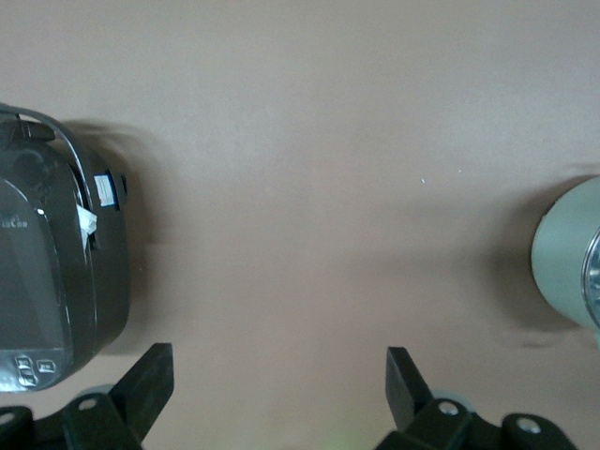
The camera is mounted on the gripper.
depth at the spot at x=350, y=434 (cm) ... 68.1
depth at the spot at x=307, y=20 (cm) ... 56.0
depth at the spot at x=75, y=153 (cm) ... 46.7
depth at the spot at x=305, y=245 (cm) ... 62.2
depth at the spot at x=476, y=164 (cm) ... 58.6
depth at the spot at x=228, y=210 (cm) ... 61.8
